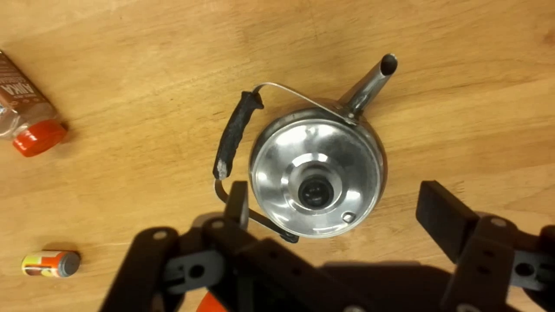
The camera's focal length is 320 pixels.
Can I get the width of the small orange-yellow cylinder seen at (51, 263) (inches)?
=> ~1.2 in
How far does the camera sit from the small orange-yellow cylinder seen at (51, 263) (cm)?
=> ~36.2 cm
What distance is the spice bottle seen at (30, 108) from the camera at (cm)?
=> ~30.5 cm
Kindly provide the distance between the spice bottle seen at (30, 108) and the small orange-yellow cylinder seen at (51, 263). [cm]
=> ~17.8 cm
